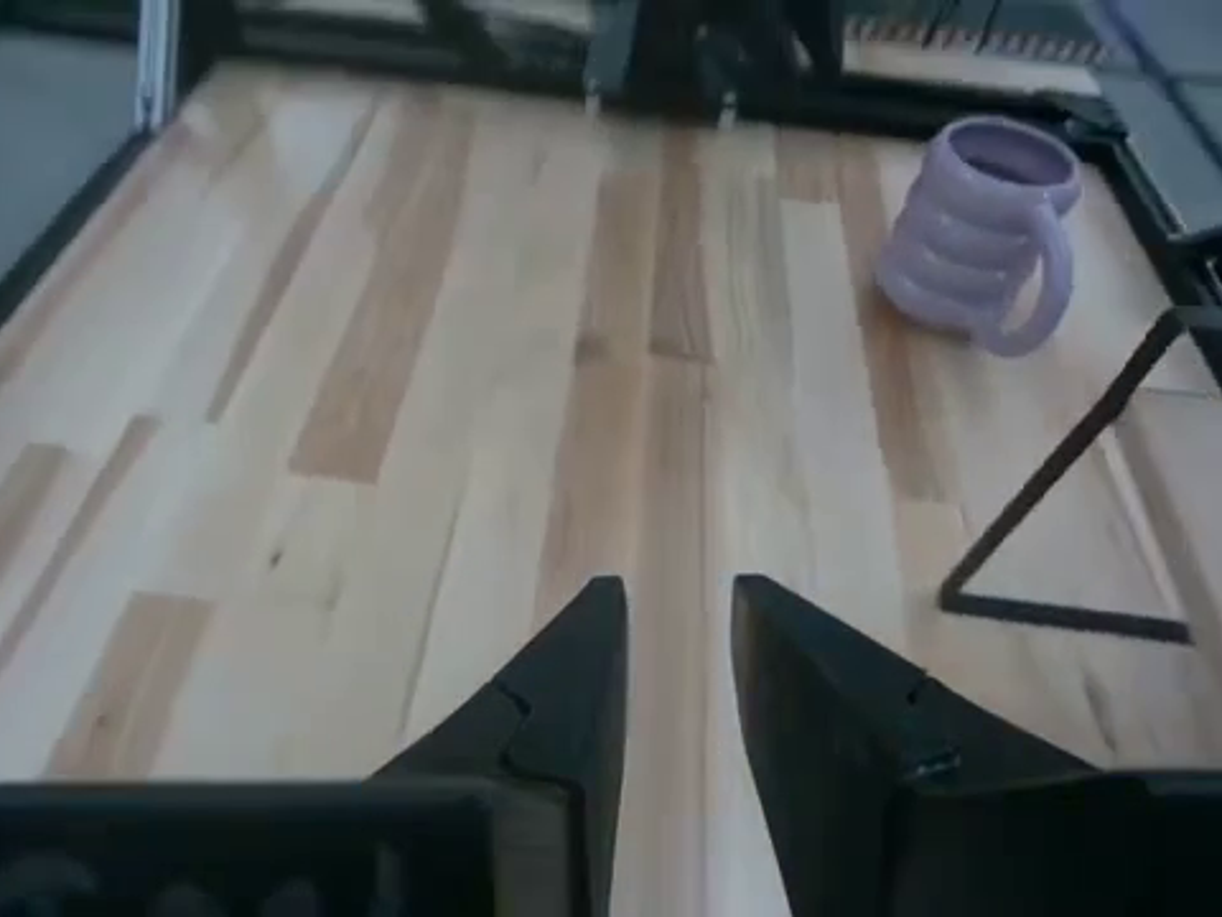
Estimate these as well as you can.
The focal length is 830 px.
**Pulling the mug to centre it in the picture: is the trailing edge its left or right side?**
right

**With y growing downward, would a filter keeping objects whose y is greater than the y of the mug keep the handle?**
yes

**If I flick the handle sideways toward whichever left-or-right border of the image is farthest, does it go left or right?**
left

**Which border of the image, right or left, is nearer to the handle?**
right

